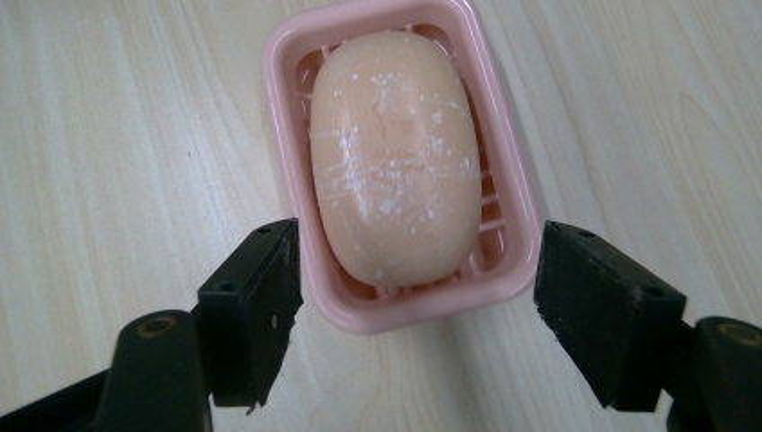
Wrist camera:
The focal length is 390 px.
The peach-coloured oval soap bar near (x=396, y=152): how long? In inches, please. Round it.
3
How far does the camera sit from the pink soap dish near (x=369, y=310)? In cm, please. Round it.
13
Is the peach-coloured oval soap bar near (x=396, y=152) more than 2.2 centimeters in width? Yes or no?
yes
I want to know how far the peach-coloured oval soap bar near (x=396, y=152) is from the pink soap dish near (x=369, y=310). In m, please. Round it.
0.05
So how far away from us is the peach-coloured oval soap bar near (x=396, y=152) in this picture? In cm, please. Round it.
12
